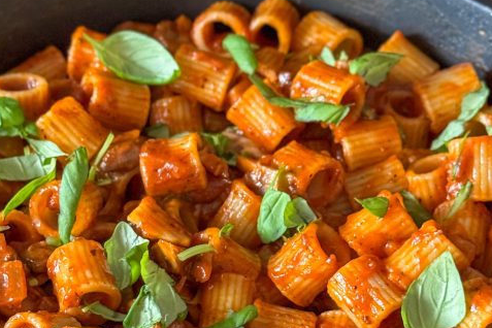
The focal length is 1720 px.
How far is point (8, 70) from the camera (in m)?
0.70
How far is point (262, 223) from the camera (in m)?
0.62
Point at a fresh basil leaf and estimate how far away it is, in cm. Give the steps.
Pixel: (72, 191)
Edge pixels: (62, 240), (80, 148)
Apparent size = √((80 − 62)² + (240 − 148)²) = 94 px
Real size ≈ 3.4 cm
Depth = focal length × real size / apparent size = 1720 × 3.4 / 94 = 62.2 cm
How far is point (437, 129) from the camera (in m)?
0.68
